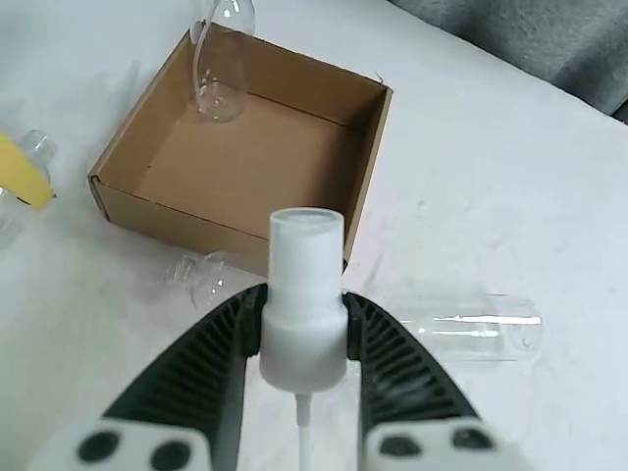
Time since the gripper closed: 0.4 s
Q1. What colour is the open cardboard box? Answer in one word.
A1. Brown

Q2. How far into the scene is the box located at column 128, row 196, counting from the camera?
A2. The depth is 25.2 cm.

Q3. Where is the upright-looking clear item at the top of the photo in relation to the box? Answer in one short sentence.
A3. It is partly inside the box.

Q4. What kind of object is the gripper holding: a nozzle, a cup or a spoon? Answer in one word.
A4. Nozzle

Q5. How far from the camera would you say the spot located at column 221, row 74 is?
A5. It's about 32.2 cm away.

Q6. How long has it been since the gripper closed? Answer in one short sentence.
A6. It has been 0.4 s since the gripper closed.

